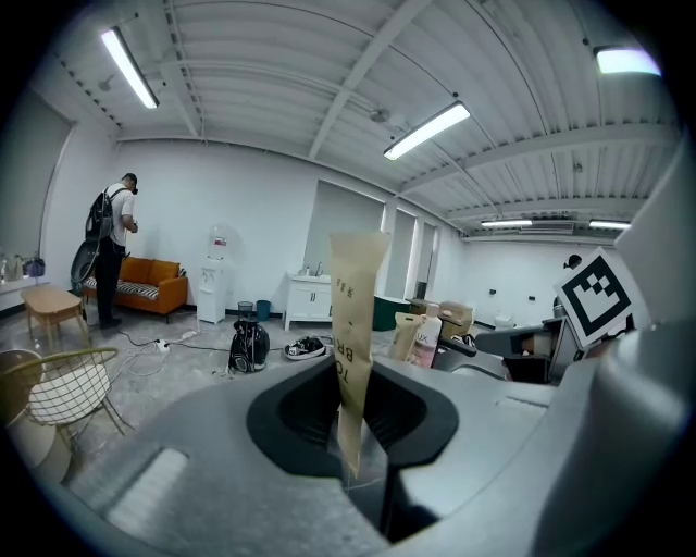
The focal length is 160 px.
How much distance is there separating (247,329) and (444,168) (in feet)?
11.263

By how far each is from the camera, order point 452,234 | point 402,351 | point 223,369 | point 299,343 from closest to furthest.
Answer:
point 402,351
point 223,369
point 299,343
point 452,234

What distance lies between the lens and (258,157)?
2153 millimetres

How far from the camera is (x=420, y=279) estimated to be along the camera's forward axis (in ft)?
13.853

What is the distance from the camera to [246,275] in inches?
91.84

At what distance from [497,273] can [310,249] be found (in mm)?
5134

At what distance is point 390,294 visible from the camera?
3752mm

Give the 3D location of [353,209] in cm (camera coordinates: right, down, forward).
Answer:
(13.5, -134.2, 311.7)

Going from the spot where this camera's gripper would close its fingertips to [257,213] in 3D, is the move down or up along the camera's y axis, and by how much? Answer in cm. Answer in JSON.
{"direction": "up", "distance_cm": 104.8}

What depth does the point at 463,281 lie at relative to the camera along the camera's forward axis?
4.716 m

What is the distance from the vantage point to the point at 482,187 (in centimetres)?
235.4

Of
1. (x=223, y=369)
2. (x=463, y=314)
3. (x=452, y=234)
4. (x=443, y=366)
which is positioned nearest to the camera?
(x=443, y=366)

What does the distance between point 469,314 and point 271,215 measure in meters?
3.884

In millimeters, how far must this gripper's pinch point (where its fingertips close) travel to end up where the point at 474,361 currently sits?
725

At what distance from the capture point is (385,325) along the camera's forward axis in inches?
115.08

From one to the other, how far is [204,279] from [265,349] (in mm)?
1451

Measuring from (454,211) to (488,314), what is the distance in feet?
10.349

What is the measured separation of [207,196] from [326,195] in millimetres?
2007

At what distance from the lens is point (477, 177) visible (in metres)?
2.141

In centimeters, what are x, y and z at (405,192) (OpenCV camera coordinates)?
(118.2, -173.8, 303.9)

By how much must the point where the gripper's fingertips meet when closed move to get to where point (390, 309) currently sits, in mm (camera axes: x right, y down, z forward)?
(790, 541, 2802)

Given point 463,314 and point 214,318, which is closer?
point 214,318

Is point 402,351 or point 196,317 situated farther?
point 196,317

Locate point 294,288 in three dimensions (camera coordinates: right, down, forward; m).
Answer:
(-0.734, 0.165, 2.214)

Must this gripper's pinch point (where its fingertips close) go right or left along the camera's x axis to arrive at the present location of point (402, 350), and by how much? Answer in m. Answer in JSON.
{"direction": "right", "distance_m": 0.101}

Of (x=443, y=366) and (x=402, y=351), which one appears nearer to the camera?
(x=402, y=351)

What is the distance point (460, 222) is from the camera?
4154mm
